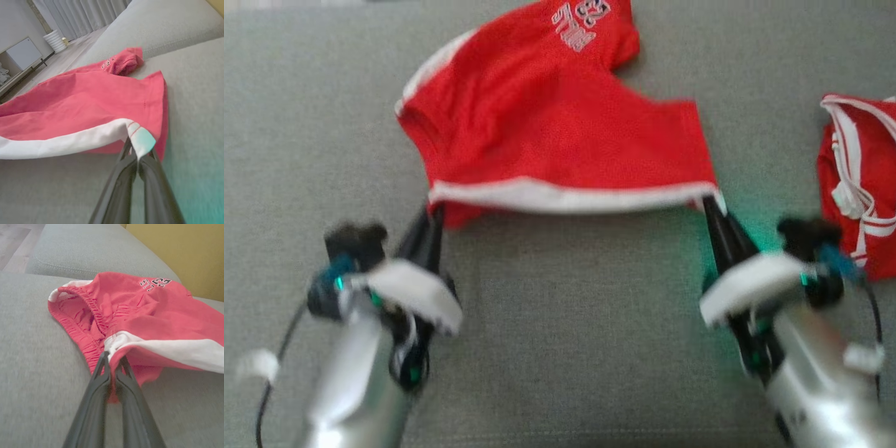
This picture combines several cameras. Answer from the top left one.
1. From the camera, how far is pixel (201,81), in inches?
~6.7 in
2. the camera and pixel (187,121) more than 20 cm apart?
No
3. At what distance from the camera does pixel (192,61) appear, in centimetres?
~21.8 cm
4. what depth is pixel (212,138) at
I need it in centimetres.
~11.3 cm
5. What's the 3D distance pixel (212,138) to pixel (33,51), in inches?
~121.6 in
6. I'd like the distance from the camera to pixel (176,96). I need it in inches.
~6.7 in
